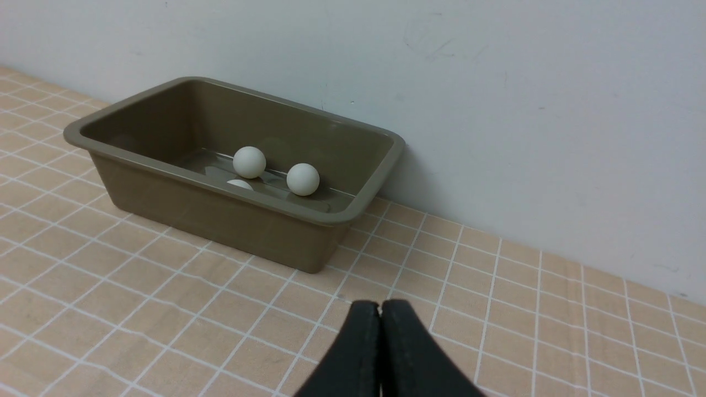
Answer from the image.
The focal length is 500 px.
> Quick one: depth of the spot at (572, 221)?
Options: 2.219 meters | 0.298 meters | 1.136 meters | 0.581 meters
0.581 meters
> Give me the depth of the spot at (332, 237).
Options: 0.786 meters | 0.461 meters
0.461 meters
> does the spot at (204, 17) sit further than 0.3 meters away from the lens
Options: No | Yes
Yes
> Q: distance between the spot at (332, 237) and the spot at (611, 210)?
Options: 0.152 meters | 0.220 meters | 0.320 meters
0.320 meters
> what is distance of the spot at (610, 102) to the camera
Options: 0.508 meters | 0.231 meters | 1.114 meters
0.508 meters
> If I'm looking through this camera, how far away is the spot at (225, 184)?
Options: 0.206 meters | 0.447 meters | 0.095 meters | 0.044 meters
0.447 meters
